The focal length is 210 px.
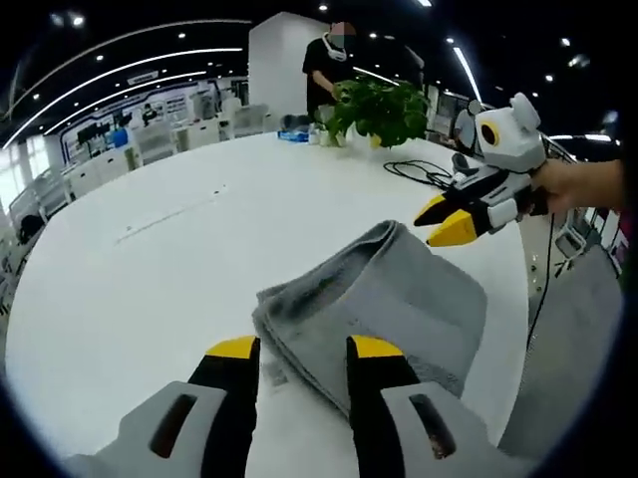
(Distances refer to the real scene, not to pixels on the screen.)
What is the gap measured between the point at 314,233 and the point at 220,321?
0.577ft

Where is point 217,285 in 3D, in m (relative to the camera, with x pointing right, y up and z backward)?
(-0.106, -0.048, -0.218)

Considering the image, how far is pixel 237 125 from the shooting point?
2.25 m

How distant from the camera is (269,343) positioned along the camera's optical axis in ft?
0.54

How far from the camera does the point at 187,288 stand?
8.26 inches

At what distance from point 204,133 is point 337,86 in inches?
84.15

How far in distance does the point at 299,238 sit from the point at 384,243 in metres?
0.12

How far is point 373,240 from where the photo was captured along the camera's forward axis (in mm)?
213

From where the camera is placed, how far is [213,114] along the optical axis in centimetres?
253.0

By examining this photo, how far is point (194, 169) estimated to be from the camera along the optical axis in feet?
1.77

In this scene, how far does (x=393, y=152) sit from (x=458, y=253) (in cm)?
65.2

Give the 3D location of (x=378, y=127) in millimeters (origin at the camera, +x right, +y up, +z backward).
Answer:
(199, 346, -550)

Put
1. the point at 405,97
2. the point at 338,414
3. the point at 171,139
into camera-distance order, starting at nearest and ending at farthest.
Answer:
the point at 338,414, the point at 405,97, the point at 171,139

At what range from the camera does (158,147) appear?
177.3 centimetres

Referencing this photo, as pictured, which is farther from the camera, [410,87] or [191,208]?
[410,87]

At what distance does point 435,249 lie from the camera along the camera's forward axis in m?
0.29

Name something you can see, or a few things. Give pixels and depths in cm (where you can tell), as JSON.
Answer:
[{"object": "black cable", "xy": [424, 171]}, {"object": "person", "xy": [334, 65], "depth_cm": 117.9}, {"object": "potted plant", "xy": [379, 105], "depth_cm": 51.9}, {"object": "grey towel", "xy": [383, 305]}, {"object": "white table", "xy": [149, 269], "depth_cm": 22.4}]

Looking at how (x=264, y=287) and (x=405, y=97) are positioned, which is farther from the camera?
(x=405, y=97)
